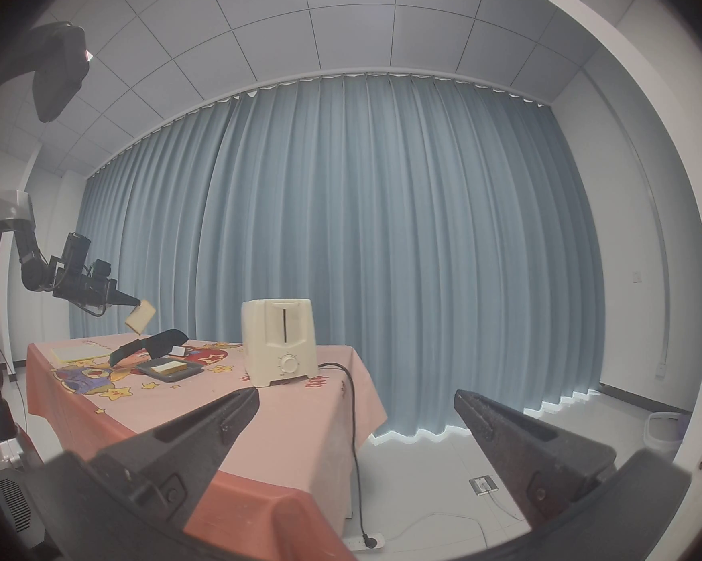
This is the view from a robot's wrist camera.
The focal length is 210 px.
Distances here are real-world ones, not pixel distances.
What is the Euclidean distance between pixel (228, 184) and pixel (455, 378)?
around 208.5 cm
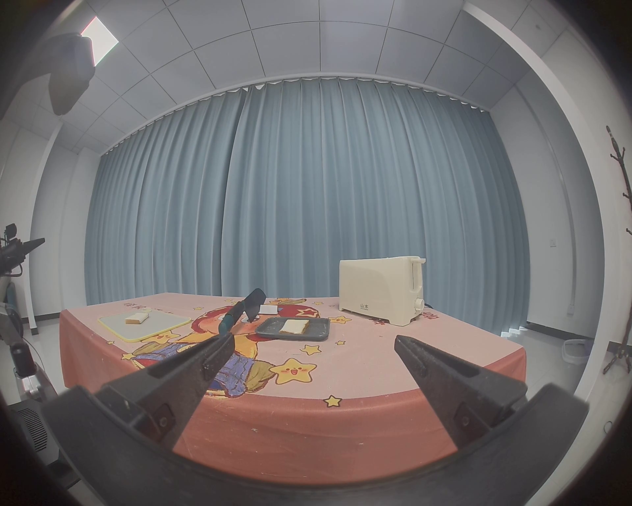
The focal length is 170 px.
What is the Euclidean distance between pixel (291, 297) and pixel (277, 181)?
around 89.9 cm
